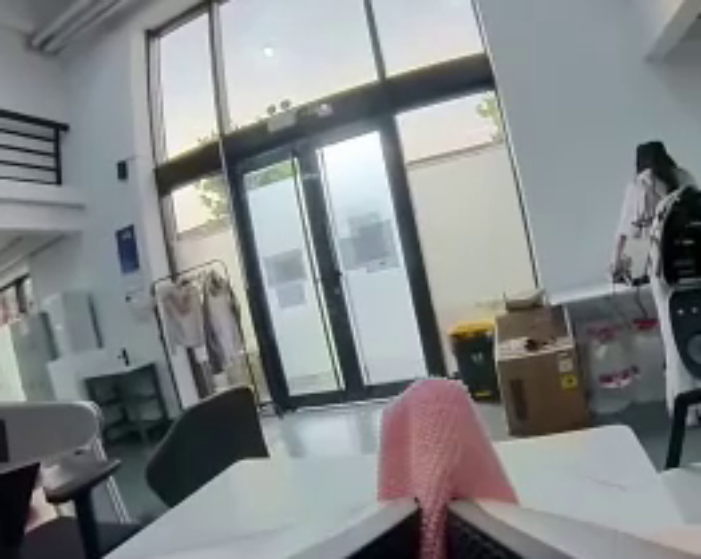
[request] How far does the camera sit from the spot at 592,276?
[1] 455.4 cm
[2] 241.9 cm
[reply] 2
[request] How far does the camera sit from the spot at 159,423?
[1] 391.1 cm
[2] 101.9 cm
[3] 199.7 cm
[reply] 1
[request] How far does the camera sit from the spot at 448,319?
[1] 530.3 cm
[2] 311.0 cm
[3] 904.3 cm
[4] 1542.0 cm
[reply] 2
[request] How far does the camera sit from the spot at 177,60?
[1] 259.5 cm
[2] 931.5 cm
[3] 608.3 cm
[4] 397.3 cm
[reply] 4
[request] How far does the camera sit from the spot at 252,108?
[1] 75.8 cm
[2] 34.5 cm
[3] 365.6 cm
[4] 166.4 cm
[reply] 3
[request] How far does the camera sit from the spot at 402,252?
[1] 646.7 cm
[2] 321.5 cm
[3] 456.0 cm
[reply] 2
